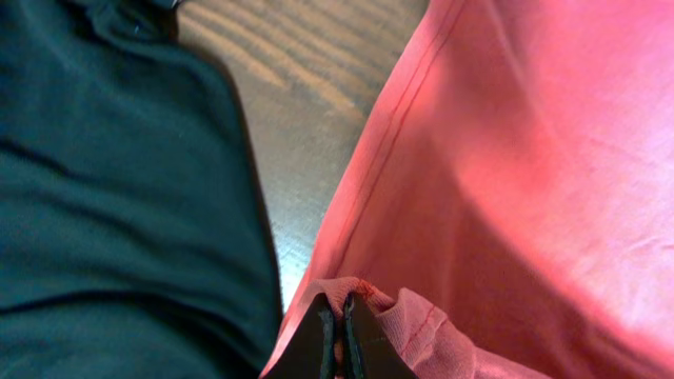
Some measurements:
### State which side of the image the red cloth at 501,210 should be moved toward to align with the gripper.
Left

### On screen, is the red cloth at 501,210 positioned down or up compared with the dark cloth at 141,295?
Up

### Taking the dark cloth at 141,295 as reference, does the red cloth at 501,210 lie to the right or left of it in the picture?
Right

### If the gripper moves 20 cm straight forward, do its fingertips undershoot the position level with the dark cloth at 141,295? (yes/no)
No

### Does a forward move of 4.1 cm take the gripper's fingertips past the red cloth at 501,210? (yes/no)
No

